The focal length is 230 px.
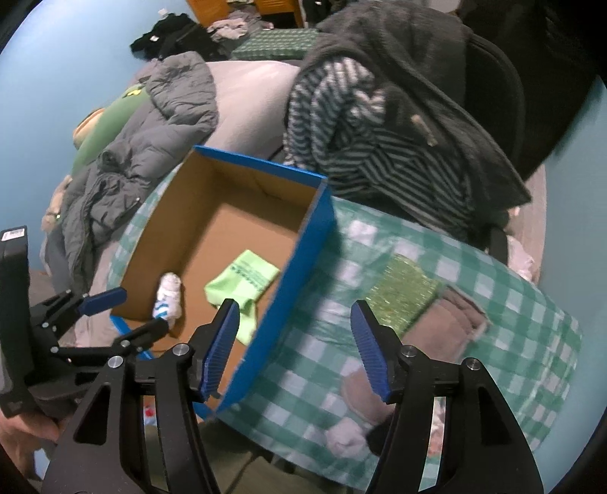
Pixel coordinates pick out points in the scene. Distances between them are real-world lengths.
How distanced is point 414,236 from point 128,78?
7.235ft

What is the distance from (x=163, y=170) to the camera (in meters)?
0.79

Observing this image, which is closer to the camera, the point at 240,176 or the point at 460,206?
the point at 240,176

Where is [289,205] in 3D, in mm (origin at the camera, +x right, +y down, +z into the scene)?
(-7, -63, 366)

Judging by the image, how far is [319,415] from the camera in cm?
26.4

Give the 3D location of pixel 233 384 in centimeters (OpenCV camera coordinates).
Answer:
(-6.5, 15.0, 21.6)

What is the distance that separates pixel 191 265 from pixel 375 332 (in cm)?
36.4

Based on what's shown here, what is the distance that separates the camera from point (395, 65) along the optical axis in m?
0.27

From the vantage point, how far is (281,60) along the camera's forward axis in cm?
119.2

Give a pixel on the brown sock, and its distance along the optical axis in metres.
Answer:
[436,323], 0.223 metres

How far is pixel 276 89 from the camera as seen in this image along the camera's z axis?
87.6 cm

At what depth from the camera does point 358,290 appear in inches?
12.06

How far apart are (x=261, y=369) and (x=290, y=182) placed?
0.26 m

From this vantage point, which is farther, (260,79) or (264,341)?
(260,79)

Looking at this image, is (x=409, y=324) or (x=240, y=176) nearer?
(x=409, y=324)

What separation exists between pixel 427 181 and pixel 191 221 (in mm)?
478

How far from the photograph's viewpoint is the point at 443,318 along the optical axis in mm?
221

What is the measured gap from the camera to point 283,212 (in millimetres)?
365
